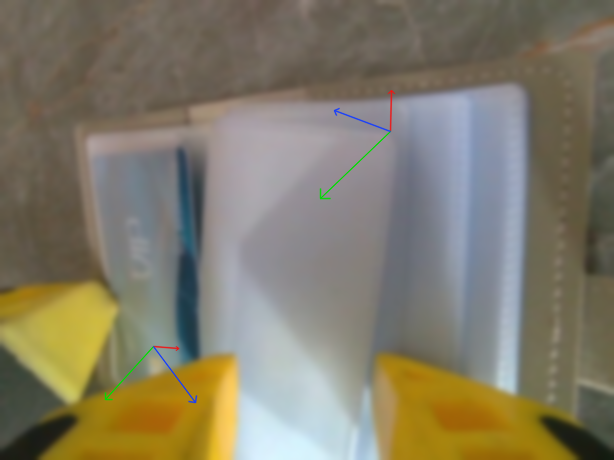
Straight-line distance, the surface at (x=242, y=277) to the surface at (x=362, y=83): 5.6 cm.
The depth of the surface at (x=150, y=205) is 12.7 cm.
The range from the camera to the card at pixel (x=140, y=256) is 13.5 cm.
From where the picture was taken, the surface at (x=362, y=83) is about 9.9 cm away.
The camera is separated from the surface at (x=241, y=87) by 11.9 cm.
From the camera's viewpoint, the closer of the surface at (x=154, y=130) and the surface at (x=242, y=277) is the surface at (x=242, y=277).
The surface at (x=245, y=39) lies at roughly 11.7 cm from the camera.
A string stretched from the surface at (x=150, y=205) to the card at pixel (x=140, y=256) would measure 2.0 cm.
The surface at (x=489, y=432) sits 6.1 cm from the camera.
